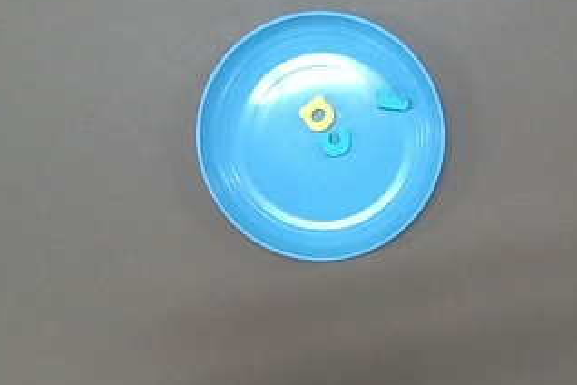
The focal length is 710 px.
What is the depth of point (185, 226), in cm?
59.1
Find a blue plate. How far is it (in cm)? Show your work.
Position in the image: (322, 118)
Edge pixels: (233, 48), (408, 224)
Apparent size = sqrt((408 - 233)^2 + (224 - 48)^2) = 248 px
Actual size: about 19.7 cm
Depth = focal length * actual size / apparent size = 710 * 19.7 / 248 = 56.4 cm
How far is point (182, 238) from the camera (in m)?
0.592
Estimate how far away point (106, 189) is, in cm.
58.4
